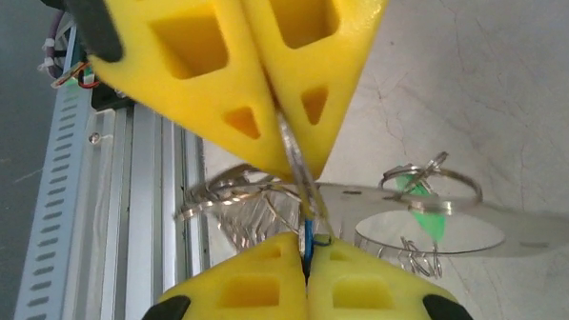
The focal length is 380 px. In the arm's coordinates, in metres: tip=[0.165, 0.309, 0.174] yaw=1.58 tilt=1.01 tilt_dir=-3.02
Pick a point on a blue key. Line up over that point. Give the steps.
Blue key: at (310, 236)
Where the gripper would land: (353, 305)
Offset right in the picture ≈ 0.003 m
Offset up in the picture ≈ 0.002 m
Picture right, in the arm's axes = (cos(yaw), sin(yaw)) = (cos(1.58), sin(1.58)) = (-0.009, 1.000)
Picture up, in the arm's axes = (-sin(yaw), cos(yaw)) = (-1.000, -0.009)
Move = offset right * picture right + offset up * picture up = 0.003 * (-0.009, 1.000) + 0.002 * (-1.000, -0.009) = (-0.002, 0.003) m
Target = tip + move = (0.165, 0.309) + (-0.002, 0.003) = (0.163, 0.312) m
Distance to move = sqrt((-0.002)^2 + 0.003^2) = 0.004 m
Already lined up (within 0.02 m)? 0.004 < 0.02, so yes
